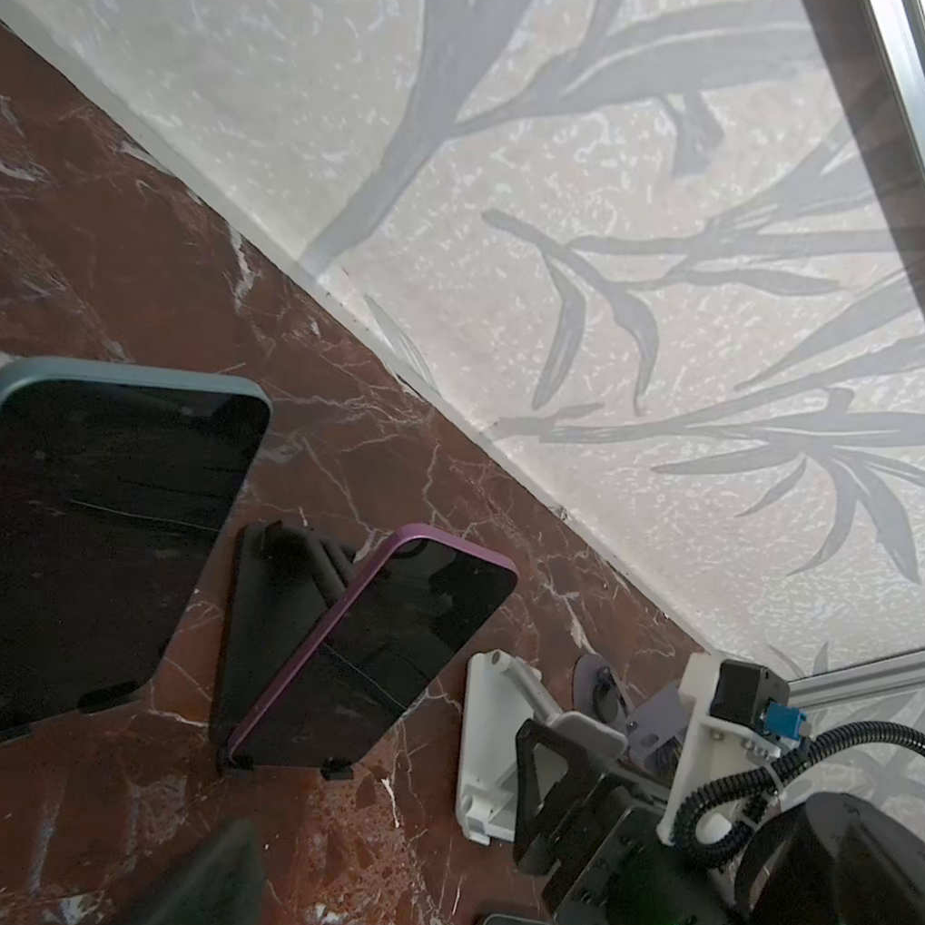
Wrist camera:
**Would the black stand @ (264, 606) need to travel left to come in line with the gripper, which stays still?
A) Yes
B) No**
B) No

**As seen in the frame, on which horizontal side of the purple phone @ (378, 654) are the fingertips?
A) left
B) right**
B) right

**Is 13cm of forward travel too little to carry the fingertips to the point where they line up with the purple phone @ (378, 654)?
A) No
B) Yes**
B) Yes

